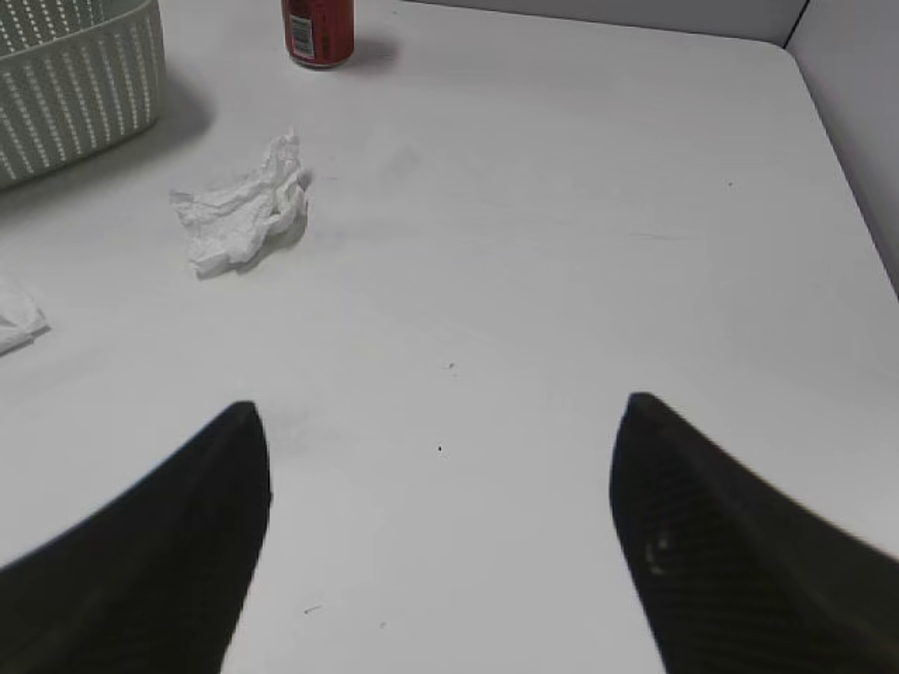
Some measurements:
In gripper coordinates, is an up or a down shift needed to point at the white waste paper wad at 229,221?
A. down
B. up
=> A
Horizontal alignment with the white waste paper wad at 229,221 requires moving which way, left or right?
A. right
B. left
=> B
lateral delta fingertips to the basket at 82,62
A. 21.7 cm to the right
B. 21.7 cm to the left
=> B
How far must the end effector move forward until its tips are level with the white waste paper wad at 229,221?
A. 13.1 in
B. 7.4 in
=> A
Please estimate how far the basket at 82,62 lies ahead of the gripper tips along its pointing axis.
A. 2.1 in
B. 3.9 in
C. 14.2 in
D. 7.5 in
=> C
